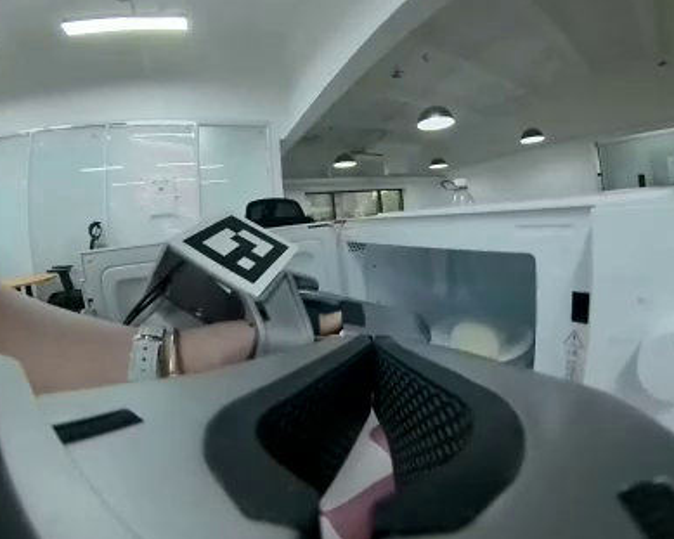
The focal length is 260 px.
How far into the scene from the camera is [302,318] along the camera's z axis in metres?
0.147

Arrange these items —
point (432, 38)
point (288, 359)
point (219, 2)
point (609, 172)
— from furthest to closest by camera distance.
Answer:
1. point (609, 172)
2. point (432, 38)
3. point (219, 2)
4. point (288, 359)

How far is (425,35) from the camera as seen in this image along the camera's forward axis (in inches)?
89.33

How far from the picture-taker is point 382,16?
110.2 cm

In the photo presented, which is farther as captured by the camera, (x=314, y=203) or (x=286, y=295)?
(x=314, y=203)

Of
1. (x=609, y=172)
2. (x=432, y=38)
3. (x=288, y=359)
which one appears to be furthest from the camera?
(x=609, y=172)

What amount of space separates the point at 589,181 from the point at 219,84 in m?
6.502

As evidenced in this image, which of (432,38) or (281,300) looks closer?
(281,300)

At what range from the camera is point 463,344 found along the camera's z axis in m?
0.348

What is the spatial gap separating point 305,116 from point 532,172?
4.754 m

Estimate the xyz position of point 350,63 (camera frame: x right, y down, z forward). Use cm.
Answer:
(5.7, -151.7, 156.0)

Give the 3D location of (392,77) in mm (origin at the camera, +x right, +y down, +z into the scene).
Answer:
(772, -2888, 3190)

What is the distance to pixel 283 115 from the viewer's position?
127.70 inches

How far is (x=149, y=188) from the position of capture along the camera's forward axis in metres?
2.877

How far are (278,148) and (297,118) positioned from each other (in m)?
0.707

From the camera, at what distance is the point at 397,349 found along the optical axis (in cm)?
9.8

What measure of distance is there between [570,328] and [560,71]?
5079mm

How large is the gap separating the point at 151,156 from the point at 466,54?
4.444 m

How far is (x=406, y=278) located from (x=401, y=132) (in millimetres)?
5410

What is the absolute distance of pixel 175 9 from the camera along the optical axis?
6.261 ft

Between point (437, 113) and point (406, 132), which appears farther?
point (406, 132)

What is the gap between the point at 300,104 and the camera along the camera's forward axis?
2576 mm

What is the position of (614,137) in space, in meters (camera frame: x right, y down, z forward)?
(5.108, -2.195, 2.777)
